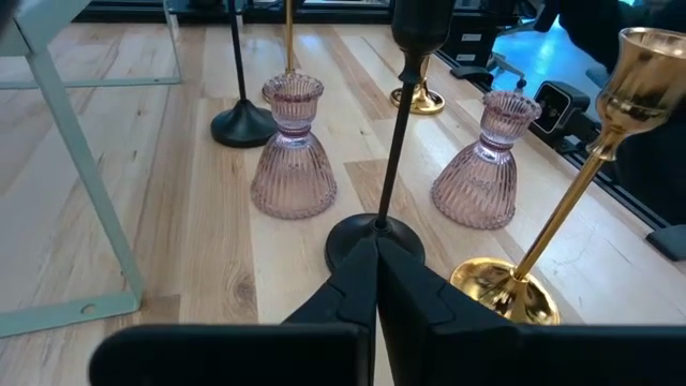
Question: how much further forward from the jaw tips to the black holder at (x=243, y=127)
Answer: 24.3 centimetres

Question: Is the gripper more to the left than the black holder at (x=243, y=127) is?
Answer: no

